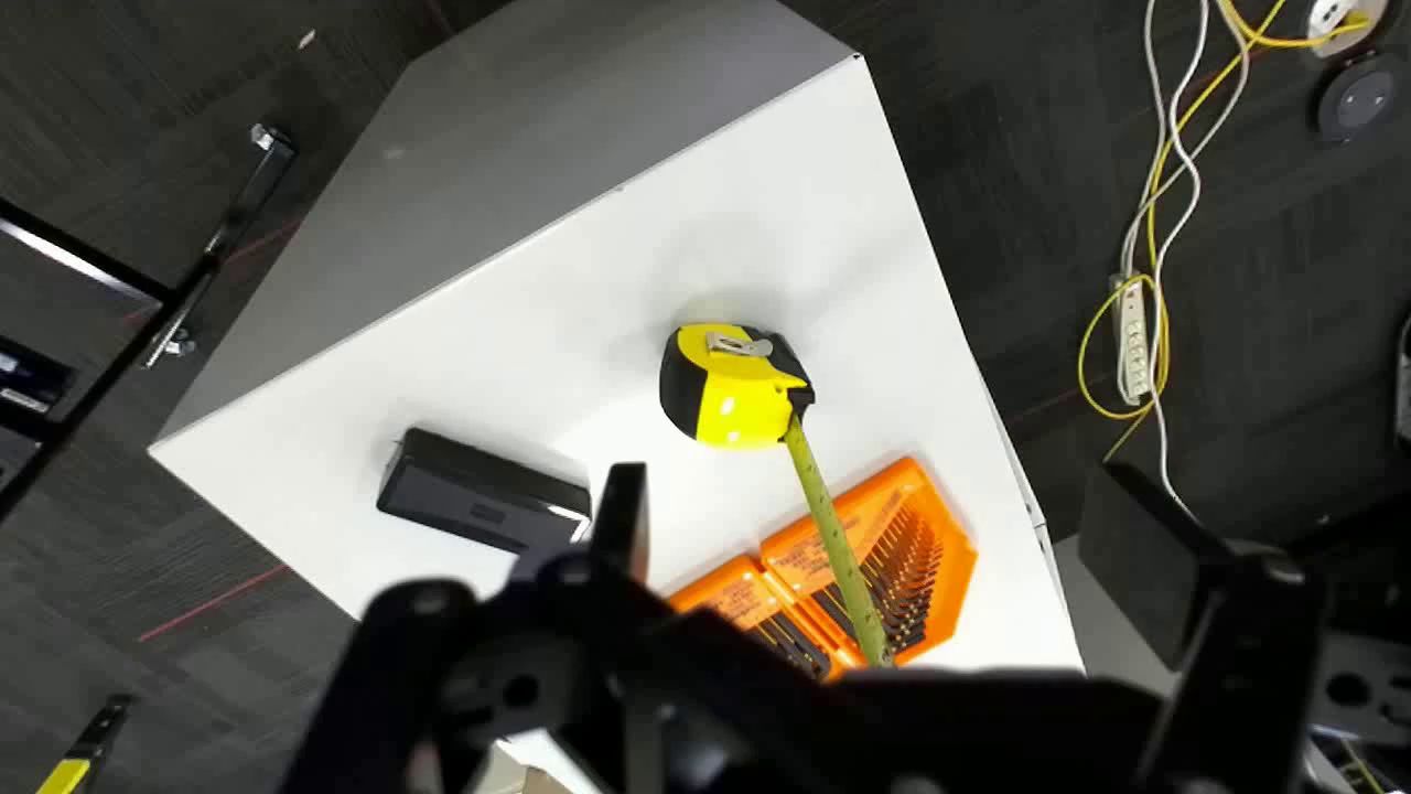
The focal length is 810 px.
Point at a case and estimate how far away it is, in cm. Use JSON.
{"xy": [926, 551], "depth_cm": 59.8}
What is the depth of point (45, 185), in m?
1.334
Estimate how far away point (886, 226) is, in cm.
46.7
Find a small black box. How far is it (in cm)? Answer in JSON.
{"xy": [485, 492], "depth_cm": 48.7}
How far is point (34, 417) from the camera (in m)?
0.939
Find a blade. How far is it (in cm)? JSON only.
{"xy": [833, 530], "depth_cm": 35.5}
